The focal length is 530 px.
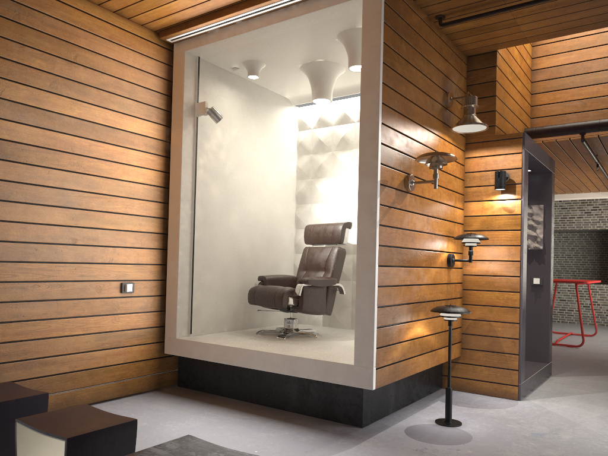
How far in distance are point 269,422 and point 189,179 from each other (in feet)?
7.08

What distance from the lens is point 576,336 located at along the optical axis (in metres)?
9.02

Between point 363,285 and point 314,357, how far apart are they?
26.2 inches

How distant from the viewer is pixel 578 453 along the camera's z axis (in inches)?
128

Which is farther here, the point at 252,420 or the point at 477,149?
the point at 477,149

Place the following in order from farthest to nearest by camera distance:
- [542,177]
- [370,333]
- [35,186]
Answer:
[542,177]
[35,186]
[370,333]

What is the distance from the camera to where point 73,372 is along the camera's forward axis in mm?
3891

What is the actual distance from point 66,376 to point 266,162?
2.77 meters

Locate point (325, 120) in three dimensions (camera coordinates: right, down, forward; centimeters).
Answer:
(23, -144, 565)

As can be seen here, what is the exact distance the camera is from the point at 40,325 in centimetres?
368

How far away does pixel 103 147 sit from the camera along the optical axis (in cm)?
407

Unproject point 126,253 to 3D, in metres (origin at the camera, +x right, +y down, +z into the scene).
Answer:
(-1.43, -0.01, 4.25)

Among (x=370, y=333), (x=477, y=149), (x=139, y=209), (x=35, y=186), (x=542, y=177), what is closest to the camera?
(x=370, y=333)

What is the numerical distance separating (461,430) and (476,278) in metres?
1.56

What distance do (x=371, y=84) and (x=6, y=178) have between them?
249 cm

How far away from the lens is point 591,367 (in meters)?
6.19

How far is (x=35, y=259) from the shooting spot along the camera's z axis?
12.0 feet

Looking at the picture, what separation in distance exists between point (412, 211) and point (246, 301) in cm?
205

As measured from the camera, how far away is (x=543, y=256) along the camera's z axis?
5.61 meters

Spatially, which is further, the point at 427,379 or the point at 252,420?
the point at 427,379

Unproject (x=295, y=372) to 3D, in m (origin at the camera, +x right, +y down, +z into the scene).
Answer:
(-0.06, 0.84, 3.73)

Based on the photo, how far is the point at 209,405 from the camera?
4.12 meters

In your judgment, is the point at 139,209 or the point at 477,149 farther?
the point at 477,149
